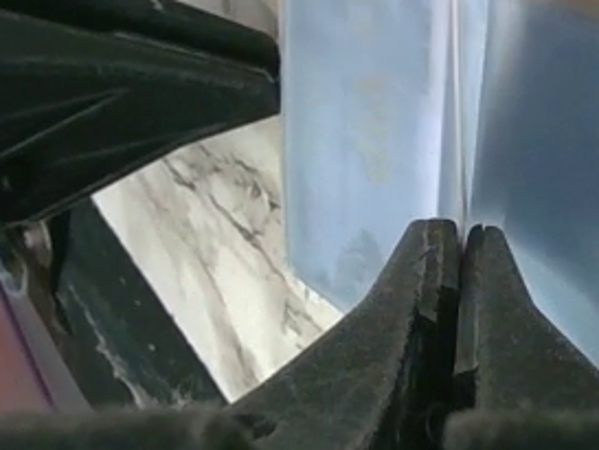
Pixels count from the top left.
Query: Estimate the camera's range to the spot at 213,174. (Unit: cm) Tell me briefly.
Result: Around 32.2 centimeters.
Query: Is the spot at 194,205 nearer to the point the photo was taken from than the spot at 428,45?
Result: No.
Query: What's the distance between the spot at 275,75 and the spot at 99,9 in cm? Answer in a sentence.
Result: I'd say 4.5 centimeters.
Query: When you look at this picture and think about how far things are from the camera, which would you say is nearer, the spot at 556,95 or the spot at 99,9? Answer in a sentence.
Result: I'd say the spot at 556,95.
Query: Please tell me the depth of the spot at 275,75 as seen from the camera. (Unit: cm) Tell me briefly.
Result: 25.3 centimeters or so.
